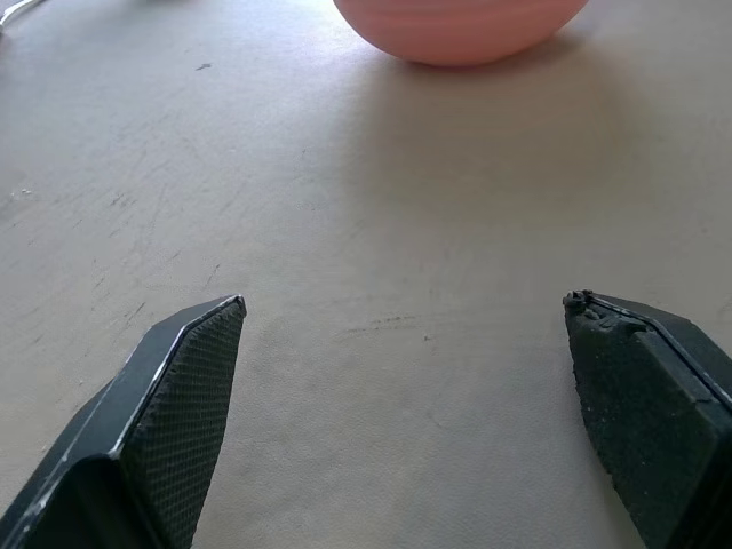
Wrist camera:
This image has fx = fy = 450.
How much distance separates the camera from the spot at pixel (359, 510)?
About 91 mm.
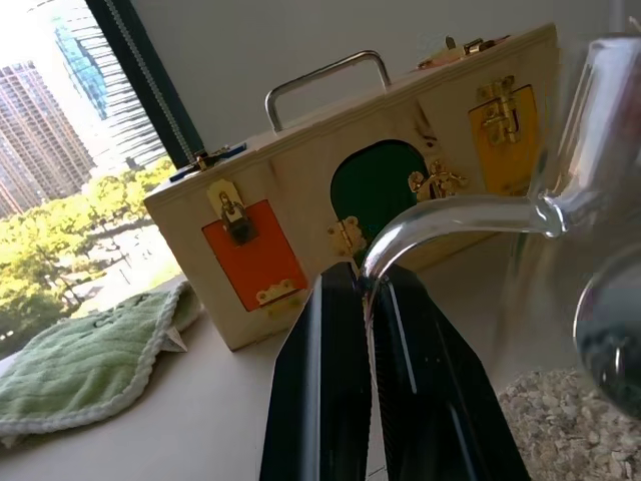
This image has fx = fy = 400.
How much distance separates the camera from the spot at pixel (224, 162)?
About 252 mm.
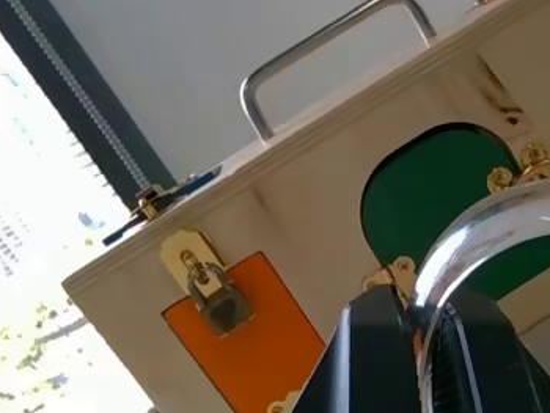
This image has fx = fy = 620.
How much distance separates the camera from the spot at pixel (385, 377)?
About 67 mm.
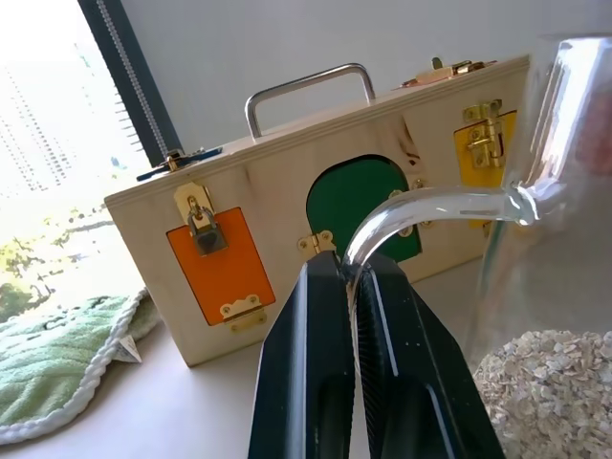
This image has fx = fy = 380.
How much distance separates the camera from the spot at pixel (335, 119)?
About 217 mm.
